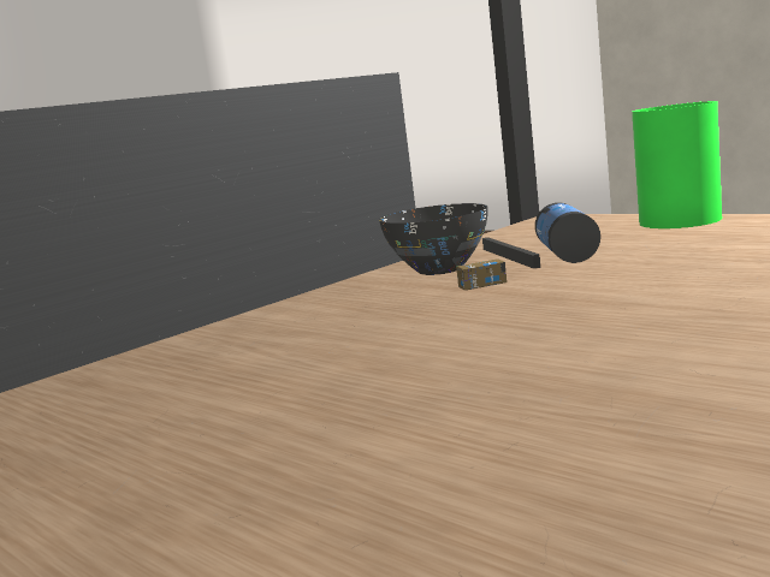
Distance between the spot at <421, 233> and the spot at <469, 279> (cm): 9 centimeters
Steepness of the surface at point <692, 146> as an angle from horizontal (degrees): 90°
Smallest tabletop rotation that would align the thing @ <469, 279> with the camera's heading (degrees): 77°
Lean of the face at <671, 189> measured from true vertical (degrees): 0°
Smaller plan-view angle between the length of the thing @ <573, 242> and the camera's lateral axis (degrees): 90°
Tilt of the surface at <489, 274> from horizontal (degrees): 90°
